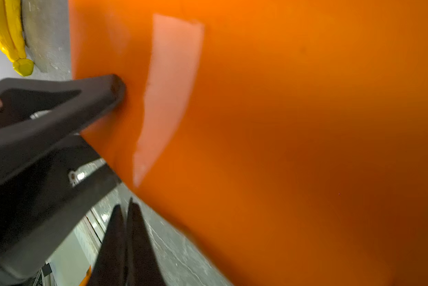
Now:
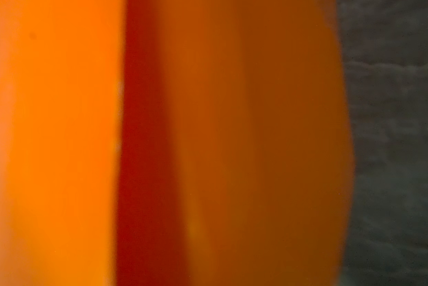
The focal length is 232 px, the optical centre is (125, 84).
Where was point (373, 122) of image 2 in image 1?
out of view
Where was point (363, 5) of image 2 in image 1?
out of view
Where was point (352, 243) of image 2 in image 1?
out of view
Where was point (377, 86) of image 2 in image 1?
out of view
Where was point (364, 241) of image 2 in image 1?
out of view
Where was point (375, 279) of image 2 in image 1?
out of view
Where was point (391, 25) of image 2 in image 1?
out of view
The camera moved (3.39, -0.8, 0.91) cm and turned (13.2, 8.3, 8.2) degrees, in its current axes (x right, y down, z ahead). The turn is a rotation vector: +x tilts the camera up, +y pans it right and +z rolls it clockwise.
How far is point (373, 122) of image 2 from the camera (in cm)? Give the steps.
Same point in image 1: out of view, so can't triangulate
Estimated depth ≈ 6.6 cm
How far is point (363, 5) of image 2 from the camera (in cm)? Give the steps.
Same point in image 1: out of view, so can't triangulate
Estimated depth ≈ 6.5 cm
